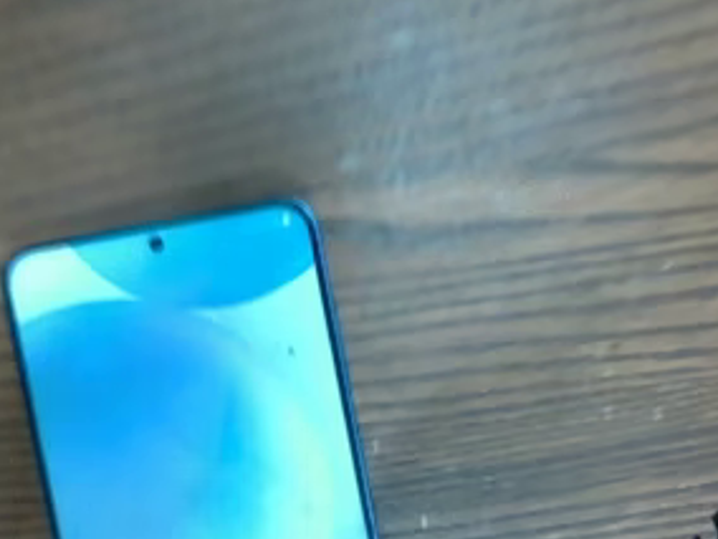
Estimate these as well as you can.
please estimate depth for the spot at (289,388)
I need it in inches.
About 7.6 inches.
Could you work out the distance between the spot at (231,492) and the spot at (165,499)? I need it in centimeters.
About 1.5 centimeters.
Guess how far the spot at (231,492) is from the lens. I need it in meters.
About 0.194 meters.
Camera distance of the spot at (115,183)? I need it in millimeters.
About 198 millimeters.
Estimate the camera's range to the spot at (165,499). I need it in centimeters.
About 19.3 centimeters.
